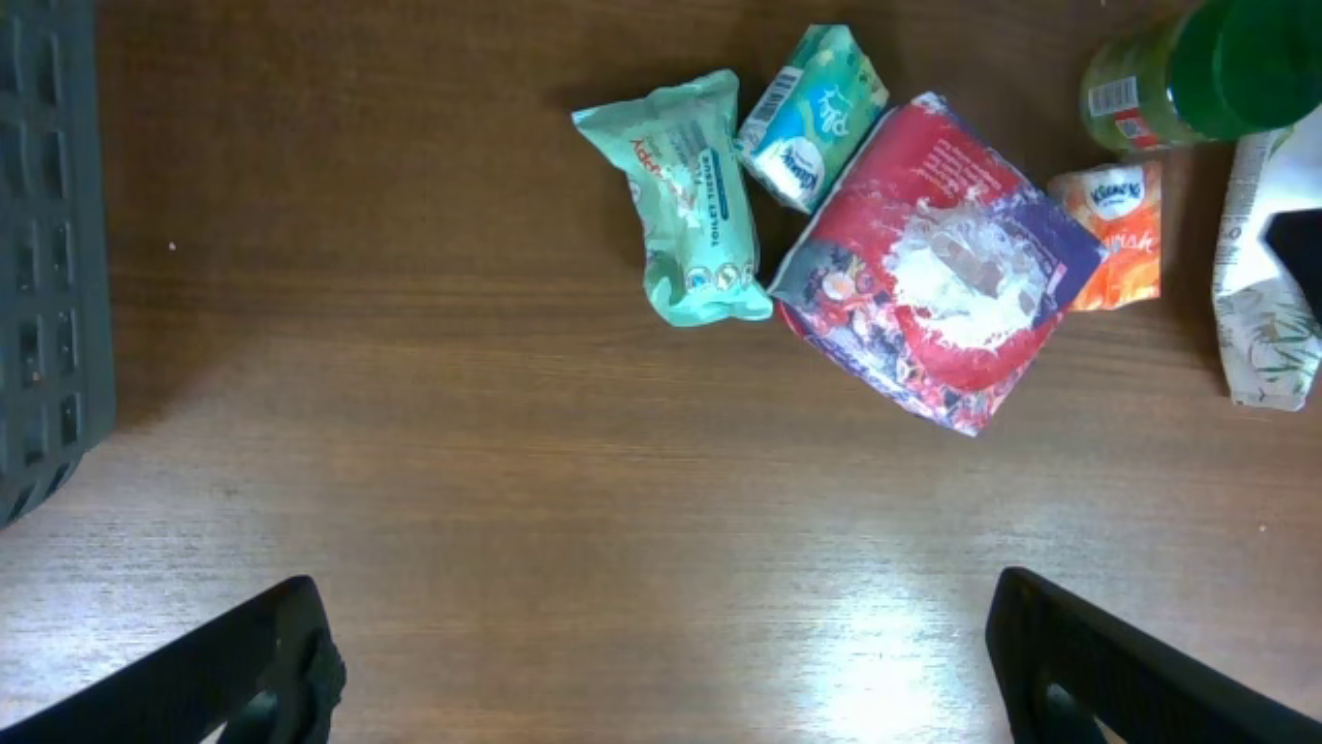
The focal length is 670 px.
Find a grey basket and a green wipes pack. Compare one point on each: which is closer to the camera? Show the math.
Grey basket: pixel (56, 362), depth ≈ 28.2 cm
Green wipes pack: pixel (664, 135), depth ≈ 31.2 cm
Depths: 28.2 < 31.2
Answer: grey basket
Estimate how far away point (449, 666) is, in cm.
38.7
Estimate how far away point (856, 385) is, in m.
0.390
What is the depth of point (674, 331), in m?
0.370
